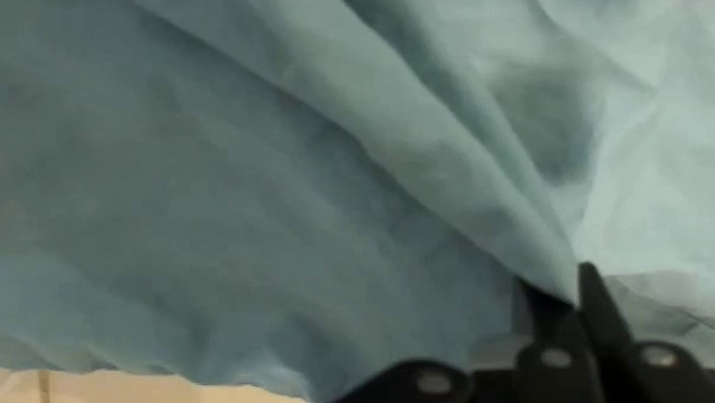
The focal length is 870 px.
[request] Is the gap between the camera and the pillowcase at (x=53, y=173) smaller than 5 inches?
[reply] No.
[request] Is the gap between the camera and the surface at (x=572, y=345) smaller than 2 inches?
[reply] No.
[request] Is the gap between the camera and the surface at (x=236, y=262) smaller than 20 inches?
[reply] Yes.
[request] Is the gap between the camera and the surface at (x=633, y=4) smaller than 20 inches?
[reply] Yes.
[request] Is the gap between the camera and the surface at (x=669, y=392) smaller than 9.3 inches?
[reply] Yes.
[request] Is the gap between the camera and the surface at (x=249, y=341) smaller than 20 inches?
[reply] Yes.
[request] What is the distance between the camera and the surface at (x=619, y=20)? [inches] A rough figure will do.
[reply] The camera is 9 inches from the surface at (x=619, y=20).
